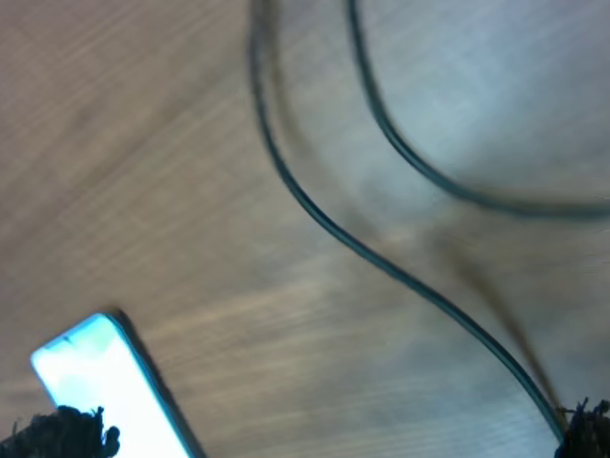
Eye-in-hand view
Would moving the gripper 9cm in its pointing direction leave it still before the phone? Answer yes or no.

Yes.

Please say if the phone is on the left or right of the tool. Answer in a sentence.

I'm going with left.

